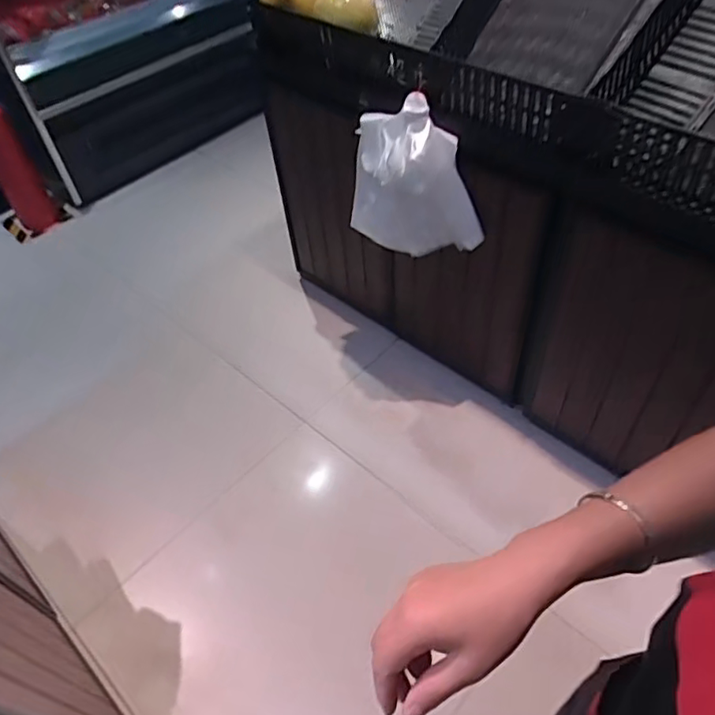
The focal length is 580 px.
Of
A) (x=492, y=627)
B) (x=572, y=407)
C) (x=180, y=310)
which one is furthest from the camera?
(x=180, y=310)

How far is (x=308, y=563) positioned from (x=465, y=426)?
56.1cm

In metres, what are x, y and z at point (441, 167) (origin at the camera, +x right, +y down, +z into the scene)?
(0.173, -0.392, 1.197)

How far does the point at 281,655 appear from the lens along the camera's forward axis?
1.356m

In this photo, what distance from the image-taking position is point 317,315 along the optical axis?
1954 mm

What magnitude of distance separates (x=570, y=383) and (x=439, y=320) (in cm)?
37.9

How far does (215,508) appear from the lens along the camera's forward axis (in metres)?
1.624

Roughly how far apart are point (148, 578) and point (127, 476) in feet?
1.127

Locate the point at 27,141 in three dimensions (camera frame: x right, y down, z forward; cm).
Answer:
(-134.4, -87.8, 236.2)

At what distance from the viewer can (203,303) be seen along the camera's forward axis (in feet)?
6.498

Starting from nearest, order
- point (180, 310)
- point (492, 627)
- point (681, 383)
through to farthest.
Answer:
point (492, 627)
point (681, 383)
point (180, 310)

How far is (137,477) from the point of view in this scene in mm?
1701

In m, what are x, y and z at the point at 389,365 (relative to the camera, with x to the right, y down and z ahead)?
(0.104, 0.027, 1.885)

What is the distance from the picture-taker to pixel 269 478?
5.492 feet

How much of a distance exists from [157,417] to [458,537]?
98.9 cm

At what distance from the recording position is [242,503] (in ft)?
5.369

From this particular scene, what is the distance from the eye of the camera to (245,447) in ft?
5.689

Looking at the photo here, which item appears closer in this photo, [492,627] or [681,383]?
[492,627]

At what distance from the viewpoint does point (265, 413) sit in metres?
1.783

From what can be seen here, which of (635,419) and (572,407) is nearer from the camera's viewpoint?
(635,419)

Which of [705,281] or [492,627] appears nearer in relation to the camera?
[492,627]

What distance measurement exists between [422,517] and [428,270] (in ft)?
2.110

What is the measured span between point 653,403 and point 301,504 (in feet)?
3.037
